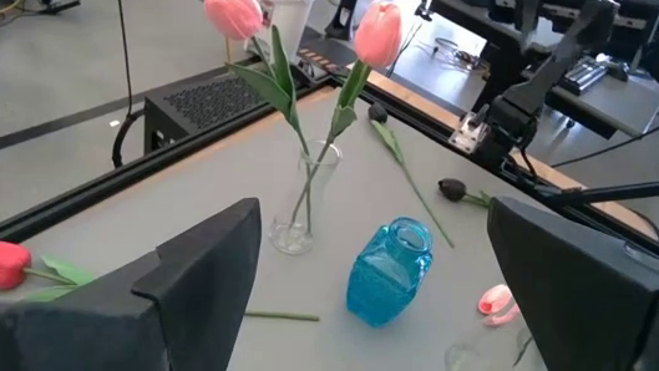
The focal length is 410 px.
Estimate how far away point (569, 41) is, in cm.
44.7
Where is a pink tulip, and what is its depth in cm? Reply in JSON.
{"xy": [234, 14], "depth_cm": 28.1}
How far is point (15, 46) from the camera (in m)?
2.022
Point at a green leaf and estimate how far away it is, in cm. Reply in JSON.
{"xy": [65, 269], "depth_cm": 38.3}
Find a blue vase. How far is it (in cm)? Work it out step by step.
Position in the image: (395, 259)
Edge pixels: (359, 256), (419, 286)
Size in pixels = √((419 - 359)² + (286 - 256)²) = 67 px
Real size ≈ 6.4 cm
Distance = focal length · real size / size in pixels = 410 · 6.4 / 67 = 39.2 cm
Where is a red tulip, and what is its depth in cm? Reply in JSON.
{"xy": [1, 258], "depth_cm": 36.1}
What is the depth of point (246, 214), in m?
0.094
